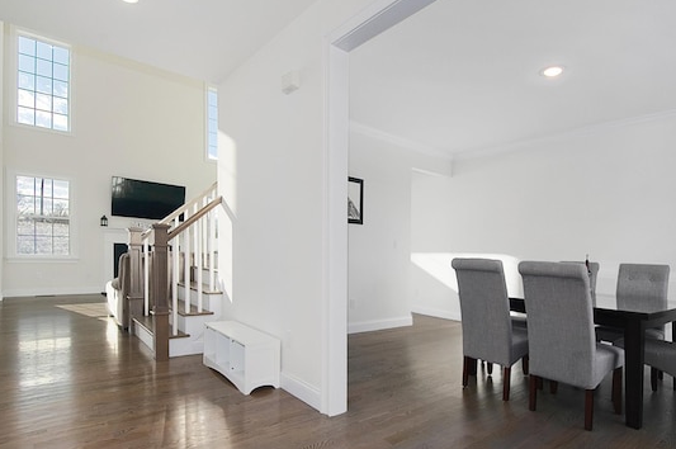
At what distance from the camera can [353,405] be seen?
2.61 metres

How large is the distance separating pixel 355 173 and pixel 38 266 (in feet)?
21.6

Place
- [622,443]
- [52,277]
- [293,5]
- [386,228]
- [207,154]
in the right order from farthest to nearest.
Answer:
[207,154], [52,277], [386,228], [293,5], [622,443]

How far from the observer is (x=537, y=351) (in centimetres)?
266

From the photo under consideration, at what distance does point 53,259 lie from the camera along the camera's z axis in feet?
24.8

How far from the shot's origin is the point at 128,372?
310 cm

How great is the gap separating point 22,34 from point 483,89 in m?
8.76

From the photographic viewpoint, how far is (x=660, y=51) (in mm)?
3134

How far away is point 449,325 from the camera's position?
18.6 feet

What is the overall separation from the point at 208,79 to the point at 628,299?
165 inches

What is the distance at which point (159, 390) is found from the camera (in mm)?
2754

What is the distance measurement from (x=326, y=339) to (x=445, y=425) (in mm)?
856

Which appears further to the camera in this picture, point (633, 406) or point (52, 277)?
point (52, 277)

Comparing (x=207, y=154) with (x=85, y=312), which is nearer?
(x=85, y=312)

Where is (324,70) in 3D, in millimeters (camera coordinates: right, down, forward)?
(-93, -988, 2534)

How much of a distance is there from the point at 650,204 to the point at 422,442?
157 inches

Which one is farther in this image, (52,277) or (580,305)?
(52,277)

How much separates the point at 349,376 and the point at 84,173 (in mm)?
7470

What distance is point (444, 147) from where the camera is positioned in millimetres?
6017

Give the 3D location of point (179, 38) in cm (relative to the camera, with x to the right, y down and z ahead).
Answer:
(-127, -148, 310)

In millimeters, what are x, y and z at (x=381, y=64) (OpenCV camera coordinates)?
(363, -1372, 3402)

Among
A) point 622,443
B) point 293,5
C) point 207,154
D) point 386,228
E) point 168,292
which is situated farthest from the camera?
point 207,154

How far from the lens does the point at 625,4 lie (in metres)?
2.54
